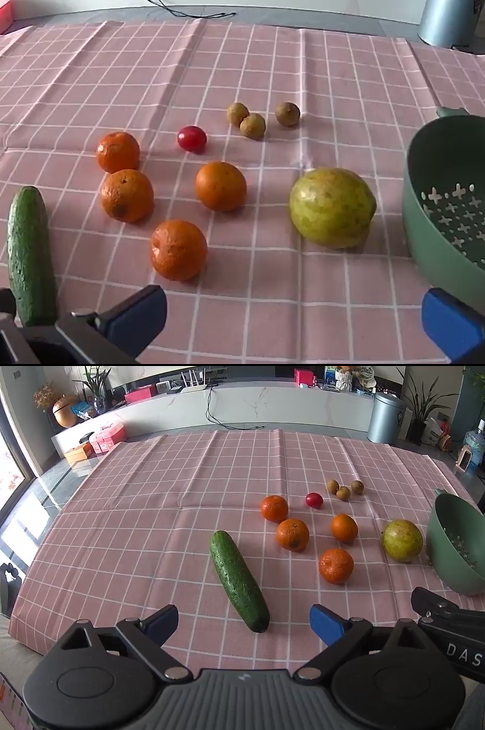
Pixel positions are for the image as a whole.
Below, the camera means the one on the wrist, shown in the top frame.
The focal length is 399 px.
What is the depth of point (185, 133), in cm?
38.8
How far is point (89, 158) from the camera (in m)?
0.382
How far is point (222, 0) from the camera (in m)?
1.639
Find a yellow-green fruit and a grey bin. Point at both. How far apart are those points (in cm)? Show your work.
Yellow-green fruit: at (332, 207), depth ≈ 29.7 cm
Grey bin: at (458, 1), depth ≈ 140.0 cm
Difference in the image plane ≈ 103.4 cm
Depth difference = 140.0 − 29.7 = 110.3 cm
Straight-line distance = √(difference in the image plane² + depth difference²) = √(103.4² + 110.3²) = 151.2 cm
